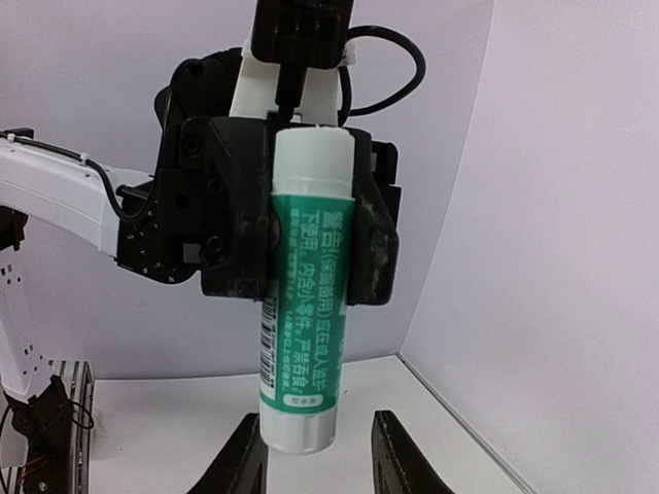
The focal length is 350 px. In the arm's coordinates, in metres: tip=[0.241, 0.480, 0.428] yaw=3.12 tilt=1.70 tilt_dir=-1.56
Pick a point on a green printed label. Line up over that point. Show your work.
Green printed label: at (303, 328)
Spot straight below the gripper: (319, 428)
Offset right in the picture: about -0.011 m
Offset up in the picture: about -0.009 m, ignoring height (the point only appears above the landing spot because of the viewpoint)
Picture right, in the arm's axes = (cos(yaw), sin(yaw)) = (cos(3.12), sin(3.12)) = (-1.000, 0.022)
Picture up, in the arm's axes = (-sin(yaw), cos(yaw)) = (-0.022, -1.000)
Move = offset right * picture right + offset up * picture up = -0.011 * (-1.000, 0.022) + (-0.009) * (-0.022, -1.000) = (0.011, 0.009) m
New position = tip + move = (0.241, 0.480) + (0.011, 0.009) = (0.252, 0.489) m
Length of the move = sqrt(0.011^2 + 0.009^2) = 0.014 m
Already lined up (within 0.02 m)? 0.014 < 0.02, so yes
